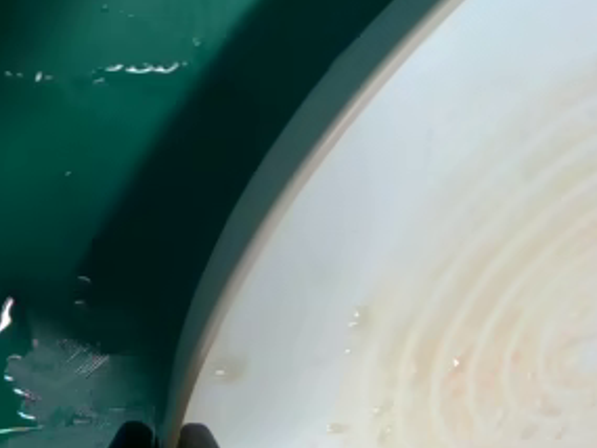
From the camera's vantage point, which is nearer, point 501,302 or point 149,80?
point 149,80

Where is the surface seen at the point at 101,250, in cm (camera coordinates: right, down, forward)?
(-2.8, 0.4, 9.3)

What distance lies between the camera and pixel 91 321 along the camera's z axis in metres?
0.098

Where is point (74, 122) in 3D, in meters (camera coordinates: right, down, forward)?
(-0.028, -0.013, 0.082)

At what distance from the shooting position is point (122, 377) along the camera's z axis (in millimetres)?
106

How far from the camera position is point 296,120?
9.5 centimetres

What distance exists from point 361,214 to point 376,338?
24 millimetres

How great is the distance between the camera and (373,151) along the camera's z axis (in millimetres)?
98

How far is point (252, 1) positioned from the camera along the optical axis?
0.084m

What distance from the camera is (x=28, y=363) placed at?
3.84 inches

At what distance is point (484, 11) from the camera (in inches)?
3.73

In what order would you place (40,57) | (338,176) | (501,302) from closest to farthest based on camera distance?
(40,57), (338,176), (501,302)

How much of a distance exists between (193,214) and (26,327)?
1.17 inches

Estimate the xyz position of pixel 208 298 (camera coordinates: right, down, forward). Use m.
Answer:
(-0.014, 0.011, 0.101)

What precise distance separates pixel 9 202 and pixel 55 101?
1.5 centimetres

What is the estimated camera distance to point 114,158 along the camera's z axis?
86 mm

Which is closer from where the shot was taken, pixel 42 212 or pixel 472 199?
pixel 42 212

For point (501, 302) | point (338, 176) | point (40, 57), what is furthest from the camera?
point (501, 302)

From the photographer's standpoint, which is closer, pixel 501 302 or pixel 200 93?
pixel 200 93

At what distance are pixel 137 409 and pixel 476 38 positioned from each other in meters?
0.076

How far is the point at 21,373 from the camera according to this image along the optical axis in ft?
0.323

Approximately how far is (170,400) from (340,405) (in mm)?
29
